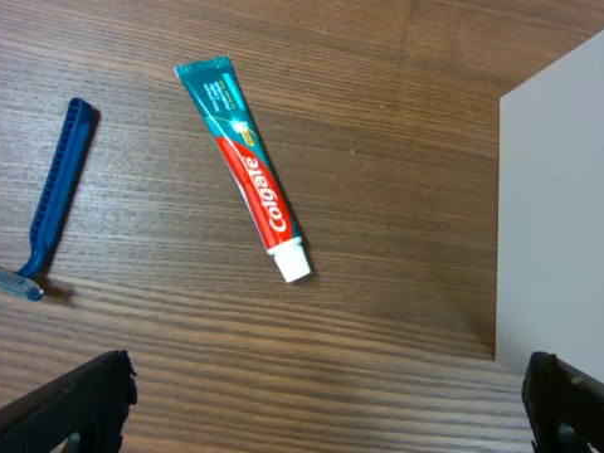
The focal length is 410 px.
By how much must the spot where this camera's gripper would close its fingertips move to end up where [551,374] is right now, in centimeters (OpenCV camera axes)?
(4.6, -0.3, -1.4)

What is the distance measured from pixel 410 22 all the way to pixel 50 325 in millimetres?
297

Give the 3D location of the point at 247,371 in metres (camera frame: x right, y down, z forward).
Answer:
(-0.033, 0.088, 0.249)

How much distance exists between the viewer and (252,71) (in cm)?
26.4

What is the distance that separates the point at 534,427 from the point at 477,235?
19.8 centimetres

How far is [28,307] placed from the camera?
0.240 metres

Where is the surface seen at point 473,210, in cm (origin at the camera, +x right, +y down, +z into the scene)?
(11.8, -1.1, 27.2)

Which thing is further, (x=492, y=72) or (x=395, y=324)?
(x=492, y=72)

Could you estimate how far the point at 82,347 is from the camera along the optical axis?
0.241 meters

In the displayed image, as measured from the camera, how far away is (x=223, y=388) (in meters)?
0.247

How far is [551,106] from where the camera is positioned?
0.715ft

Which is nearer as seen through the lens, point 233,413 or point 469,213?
point 233,413

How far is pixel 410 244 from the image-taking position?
26.5 centimetres

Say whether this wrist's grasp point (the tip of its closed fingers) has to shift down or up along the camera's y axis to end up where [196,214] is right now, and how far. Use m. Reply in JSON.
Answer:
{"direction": "up", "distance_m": 0.041}

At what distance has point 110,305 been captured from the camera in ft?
0.801

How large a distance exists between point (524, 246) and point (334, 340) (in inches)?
5.13

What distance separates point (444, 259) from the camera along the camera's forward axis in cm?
26.7

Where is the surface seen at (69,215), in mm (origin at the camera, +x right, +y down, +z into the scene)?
(-134, -6, 246)

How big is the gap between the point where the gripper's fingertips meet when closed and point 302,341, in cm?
16.3

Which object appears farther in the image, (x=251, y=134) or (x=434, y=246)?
(x=434, y=246)

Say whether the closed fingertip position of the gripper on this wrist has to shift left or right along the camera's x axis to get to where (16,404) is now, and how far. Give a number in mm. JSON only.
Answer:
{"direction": "left", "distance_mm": 53}

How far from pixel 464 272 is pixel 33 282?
0.255 metres

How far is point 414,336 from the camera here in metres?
0.261

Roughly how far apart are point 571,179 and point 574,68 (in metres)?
0.059

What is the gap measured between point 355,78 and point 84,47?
16.7cm
